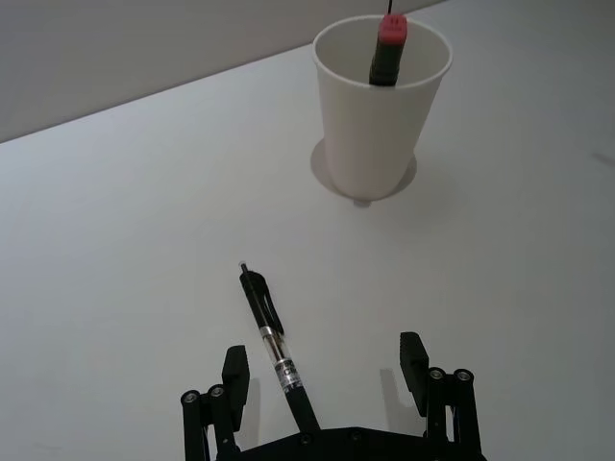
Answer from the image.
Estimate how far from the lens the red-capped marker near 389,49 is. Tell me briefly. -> Looking through the camera, the red-capped marker near 389,49 is about 18.4 cm away.
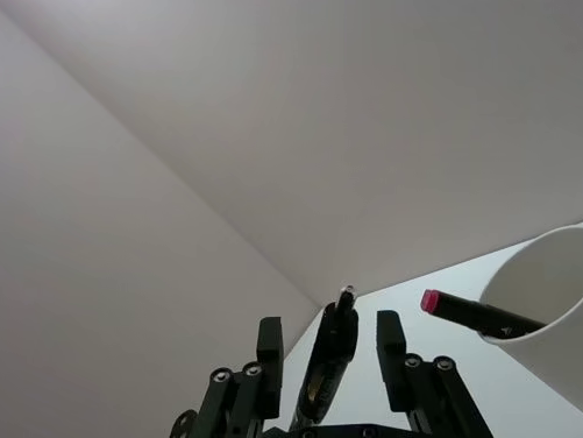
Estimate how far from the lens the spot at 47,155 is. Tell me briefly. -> Looking through the camera, the spot at 47,155 is about 79.8 cm away.
